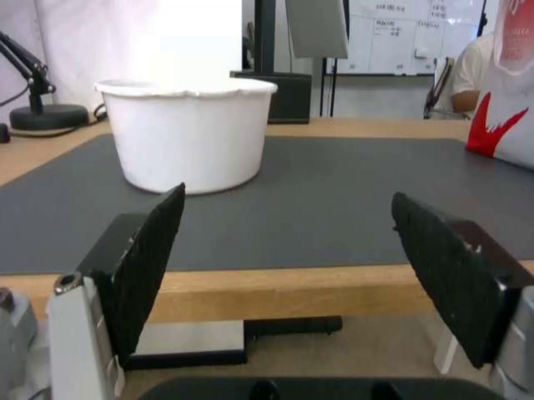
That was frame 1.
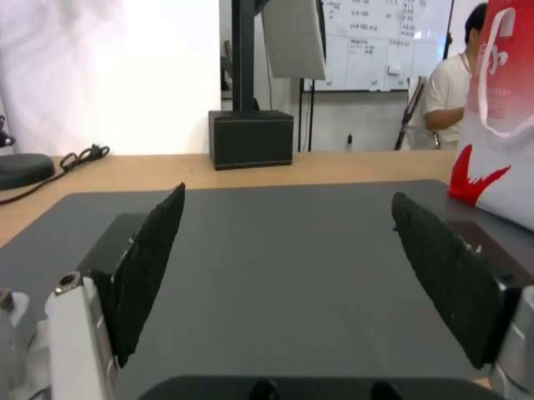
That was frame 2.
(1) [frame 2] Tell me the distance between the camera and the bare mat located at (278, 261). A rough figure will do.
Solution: It's about 35 cm away.
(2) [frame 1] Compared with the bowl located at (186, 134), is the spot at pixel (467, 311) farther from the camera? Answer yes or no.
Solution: No.
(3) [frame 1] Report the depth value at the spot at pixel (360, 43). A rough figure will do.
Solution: Looks like 272 cm.
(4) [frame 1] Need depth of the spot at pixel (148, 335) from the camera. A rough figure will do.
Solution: Somewhere near 110 cm.
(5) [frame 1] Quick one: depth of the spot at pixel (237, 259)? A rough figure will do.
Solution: Roughly 24 cm.
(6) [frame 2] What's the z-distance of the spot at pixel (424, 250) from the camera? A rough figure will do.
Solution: I'd say 11 cm.
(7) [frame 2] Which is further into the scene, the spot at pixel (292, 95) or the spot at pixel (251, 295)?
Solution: Looks like the spot at pixel (292, 95).
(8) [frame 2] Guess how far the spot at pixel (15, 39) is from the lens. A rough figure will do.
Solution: Roughly 65 cm.
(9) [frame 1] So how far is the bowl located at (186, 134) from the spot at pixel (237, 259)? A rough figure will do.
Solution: Approximately 12 cm.
